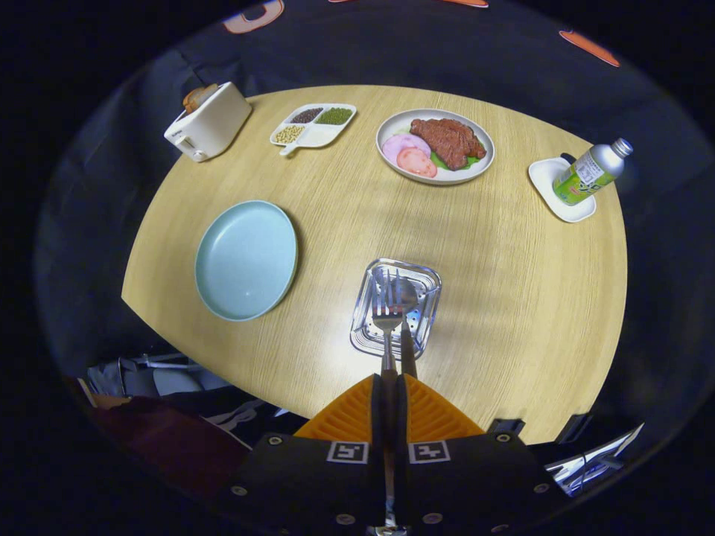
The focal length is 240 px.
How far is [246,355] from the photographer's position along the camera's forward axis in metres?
0.34

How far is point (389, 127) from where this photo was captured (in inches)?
14.24

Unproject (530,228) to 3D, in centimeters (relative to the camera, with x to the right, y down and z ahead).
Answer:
(26.1, -7.3, 30.1)

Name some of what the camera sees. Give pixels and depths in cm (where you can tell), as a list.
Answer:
- holder [427,286]
- plate [246,260]: 36.8 cm
- fork [387,320]
- table [518,298]: 28.5 cm

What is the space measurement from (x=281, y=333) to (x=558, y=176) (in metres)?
0.57

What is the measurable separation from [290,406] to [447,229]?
0.39 meters

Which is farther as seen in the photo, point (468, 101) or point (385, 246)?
point (468, 101)

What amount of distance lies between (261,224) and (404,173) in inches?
9.56

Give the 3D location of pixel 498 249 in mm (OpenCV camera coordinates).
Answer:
(199, -32, 305)

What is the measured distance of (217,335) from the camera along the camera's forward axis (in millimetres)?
358

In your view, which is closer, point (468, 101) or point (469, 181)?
point (469, 181)

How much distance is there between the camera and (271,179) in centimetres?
40.3

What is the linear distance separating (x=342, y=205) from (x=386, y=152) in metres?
0.12

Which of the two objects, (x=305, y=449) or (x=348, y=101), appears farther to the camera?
(x=348, y=101)

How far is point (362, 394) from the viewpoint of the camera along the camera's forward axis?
0.367ft

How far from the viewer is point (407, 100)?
40.1 centimetres

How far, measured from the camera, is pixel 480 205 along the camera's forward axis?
324mm

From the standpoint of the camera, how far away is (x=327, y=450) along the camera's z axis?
6.0 cm
